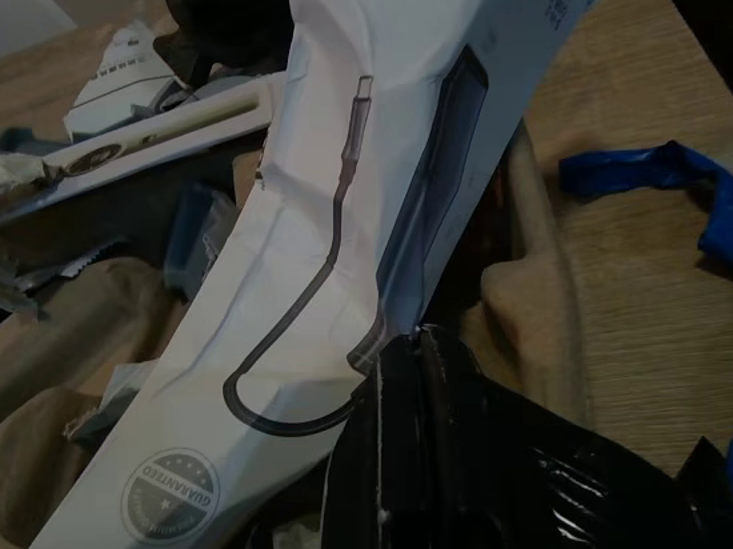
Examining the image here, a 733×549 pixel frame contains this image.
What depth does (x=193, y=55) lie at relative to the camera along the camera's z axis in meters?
0.310

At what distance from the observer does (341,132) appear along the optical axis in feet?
0.404

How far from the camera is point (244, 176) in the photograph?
0.205 m

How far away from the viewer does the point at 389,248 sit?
0.113m

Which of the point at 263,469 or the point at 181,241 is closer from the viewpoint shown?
the point at 263,469

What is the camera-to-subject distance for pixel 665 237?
0.179 meters

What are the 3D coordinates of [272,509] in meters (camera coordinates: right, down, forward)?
(-0.018, 0.045, 0.103)

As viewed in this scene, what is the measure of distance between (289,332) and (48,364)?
12.9cm

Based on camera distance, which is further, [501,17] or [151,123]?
[151,123]

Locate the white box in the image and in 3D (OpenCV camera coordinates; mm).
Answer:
[347, 223], at (-4, -11, 119)

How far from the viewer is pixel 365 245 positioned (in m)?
0.114

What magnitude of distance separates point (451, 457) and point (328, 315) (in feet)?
0.169

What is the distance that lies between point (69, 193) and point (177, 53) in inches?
5.55

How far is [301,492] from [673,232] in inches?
5.90

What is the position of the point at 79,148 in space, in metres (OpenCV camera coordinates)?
(-0.129, -0.057, 0.240)

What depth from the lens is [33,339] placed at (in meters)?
0.195

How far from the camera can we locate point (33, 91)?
0.478 m
